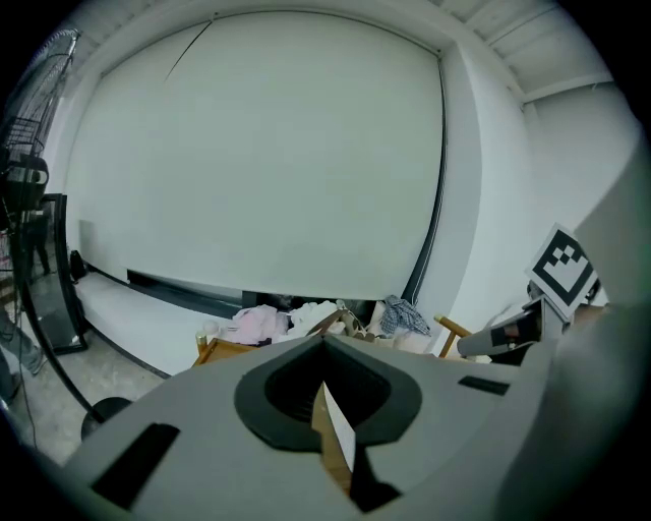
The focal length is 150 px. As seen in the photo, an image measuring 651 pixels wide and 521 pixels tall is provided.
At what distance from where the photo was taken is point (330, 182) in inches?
23.62

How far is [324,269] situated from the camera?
70.8cm

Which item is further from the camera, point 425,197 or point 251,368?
point 425,197

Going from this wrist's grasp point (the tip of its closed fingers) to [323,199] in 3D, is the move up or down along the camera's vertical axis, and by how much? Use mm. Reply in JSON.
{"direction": "up", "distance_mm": 317}

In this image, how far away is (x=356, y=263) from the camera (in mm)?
729

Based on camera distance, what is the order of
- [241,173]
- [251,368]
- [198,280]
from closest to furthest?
[251,368], [241,173], [198,280]

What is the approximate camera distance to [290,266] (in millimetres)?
673

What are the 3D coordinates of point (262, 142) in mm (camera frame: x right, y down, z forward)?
(-241, -492, 512)

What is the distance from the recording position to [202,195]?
1.710 feet

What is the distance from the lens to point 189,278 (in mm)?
593

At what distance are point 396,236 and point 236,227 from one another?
74.8 centimetres

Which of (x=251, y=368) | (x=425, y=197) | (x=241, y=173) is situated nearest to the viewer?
(x=251, y=368)

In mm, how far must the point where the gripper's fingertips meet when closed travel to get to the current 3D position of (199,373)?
88

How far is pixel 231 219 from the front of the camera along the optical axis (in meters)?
0.57

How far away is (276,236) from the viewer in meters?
0.62

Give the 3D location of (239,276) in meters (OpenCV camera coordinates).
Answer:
(-0.370, 0.063, 0.641)

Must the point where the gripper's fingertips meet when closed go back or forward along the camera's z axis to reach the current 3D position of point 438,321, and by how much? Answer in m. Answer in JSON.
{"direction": "forward", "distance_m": 0.285}

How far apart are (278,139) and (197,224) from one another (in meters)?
0.49

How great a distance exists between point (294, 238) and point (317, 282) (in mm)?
234

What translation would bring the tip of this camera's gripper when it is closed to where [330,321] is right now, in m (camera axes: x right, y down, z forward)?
(0.027, 0.190, 0.499)

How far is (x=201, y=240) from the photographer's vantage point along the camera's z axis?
0.57 m

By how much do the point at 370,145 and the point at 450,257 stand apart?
65.1cm

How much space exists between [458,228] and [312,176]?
0.71m

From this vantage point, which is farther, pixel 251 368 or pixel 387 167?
pixel 387 167

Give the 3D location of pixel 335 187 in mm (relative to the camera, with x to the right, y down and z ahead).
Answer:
(57, -317, 609)

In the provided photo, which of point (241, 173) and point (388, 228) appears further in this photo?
point (388, 228)

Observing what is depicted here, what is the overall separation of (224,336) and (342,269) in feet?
2.12
